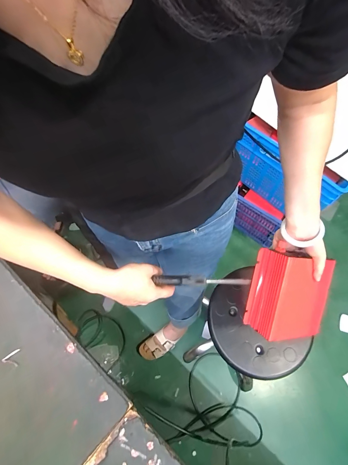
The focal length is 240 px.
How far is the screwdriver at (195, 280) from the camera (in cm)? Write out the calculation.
Edges: (152, 280), (251, 280)
Physical span across the line of sight ≈ 17.5 cm
Span in pixels = 251 - 152 = 99 px
Depth = focal length * physical span / span in pixels = 240 * 17.5 / 99 = 42.4 cm
